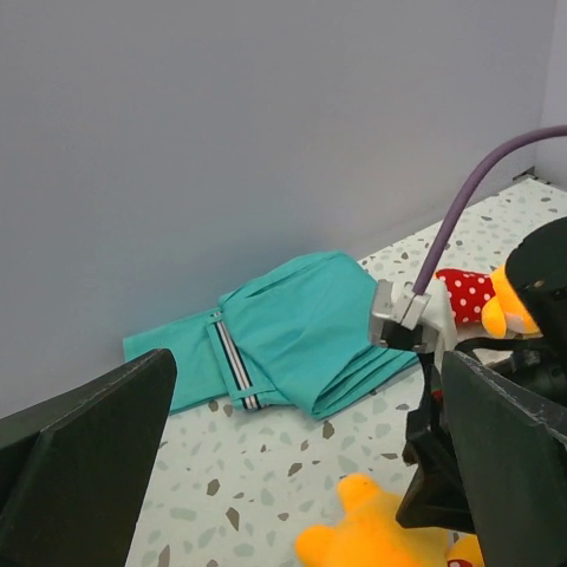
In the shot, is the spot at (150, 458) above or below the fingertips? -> below
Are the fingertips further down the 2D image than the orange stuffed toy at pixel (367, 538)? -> no
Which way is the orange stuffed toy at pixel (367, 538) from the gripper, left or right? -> right
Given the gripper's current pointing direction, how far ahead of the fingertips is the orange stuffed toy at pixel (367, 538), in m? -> 0.011 m
